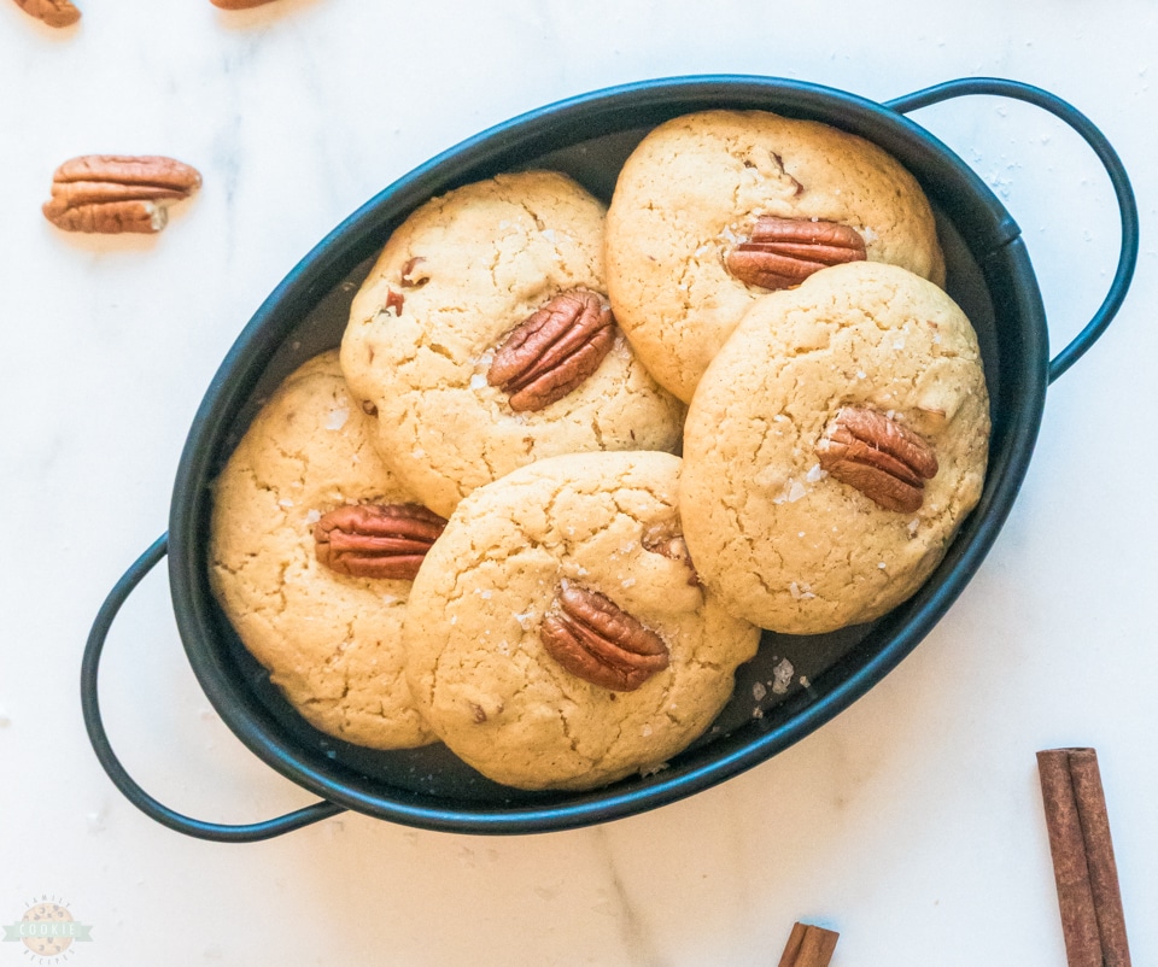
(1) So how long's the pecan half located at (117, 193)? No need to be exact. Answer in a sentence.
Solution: It measures roughly 34 mm.
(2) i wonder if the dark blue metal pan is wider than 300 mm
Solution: No
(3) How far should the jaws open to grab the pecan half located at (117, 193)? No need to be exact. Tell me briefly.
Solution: Maybe 16 mm.
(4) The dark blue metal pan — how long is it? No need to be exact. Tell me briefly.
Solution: 229 mm or so.
